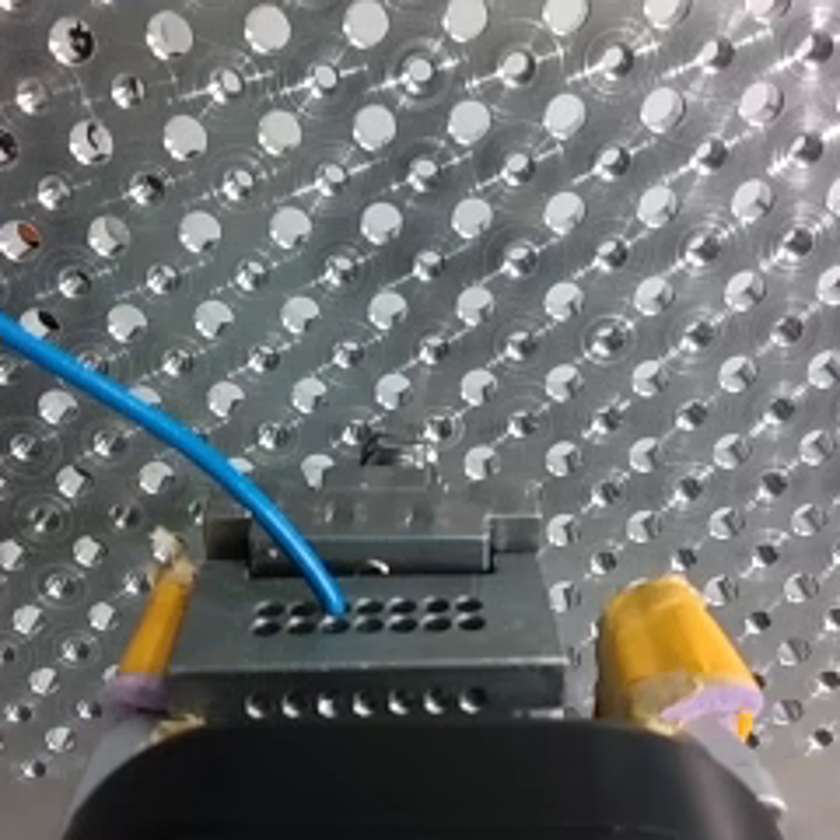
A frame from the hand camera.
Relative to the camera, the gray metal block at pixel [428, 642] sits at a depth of 12.3 cm.
